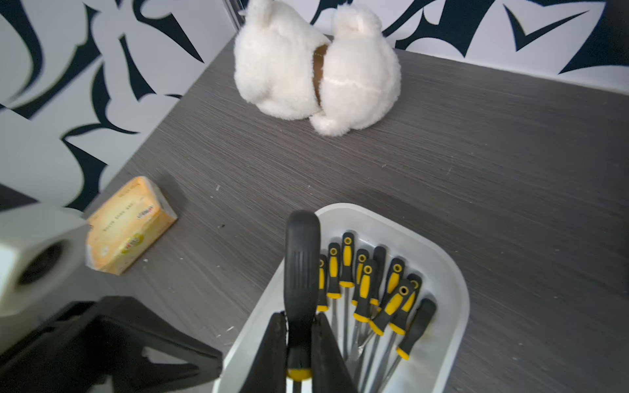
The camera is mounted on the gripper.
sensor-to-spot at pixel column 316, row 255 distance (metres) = 0.08
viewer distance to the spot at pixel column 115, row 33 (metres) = 0.42
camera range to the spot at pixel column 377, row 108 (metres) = 0.29
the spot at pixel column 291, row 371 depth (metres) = 0.08
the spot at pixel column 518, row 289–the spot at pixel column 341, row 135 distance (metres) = 0.27
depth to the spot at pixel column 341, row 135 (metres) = 0.35
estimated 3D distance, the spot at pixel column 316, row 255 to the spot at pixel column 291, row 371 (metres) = 0.04
